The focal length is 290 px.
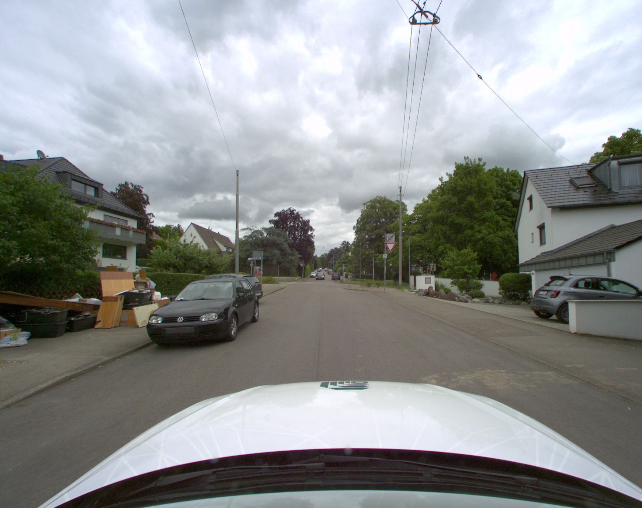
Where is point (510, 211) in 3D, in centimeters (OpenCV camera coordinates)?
(2469, -540, 3693)

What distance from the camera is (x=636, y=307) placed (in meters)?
6.50

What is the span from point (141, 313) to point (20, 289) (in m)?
2.72

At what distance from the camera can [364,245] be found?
57.1 m

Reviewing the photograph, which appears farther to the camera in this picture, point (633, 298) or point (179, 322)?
point (633, 298)

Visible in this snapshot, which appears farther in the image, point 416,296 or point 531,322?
point 416,296

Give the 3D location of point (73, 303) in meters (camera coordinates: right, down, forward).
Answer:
(-6.21, 1.25, 7.87)

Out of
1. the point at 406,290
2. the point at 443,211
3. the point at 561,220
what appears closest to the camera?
the point at 561,220

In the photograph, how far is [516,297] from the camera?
20.2 m

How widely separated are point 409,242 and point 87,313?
126ft

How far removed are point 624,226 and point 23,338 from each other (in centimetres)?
2236

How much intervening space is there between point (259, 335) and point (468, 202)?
27584mm

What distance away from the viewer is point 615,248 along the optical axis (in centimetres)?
992

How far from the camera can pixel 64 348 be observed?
20.1 ft

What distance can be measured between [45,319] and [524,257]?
26.8 m

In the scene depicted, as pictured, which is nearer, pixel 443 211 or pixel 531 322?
pixel 531 322

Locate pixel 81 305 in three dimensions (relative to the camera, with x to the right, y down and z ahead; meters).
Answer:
(-6.18, 1.35, 8.07)

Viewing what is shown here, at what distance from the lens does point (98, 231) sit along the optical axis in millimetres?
8828

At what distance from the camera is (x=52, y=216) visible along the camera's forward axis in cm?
741

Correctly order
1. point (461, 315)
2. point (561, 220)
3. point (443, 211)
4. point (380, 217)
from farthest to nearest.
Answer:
point (380, 217), point (443, 211), point (561, 220), point (461, 315)

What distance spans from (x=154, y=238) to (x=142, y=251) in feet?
54.7

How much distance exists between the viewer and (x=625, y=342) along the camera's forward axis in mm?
5989

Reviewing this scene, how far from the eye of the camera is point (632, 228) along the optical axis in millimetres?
12094
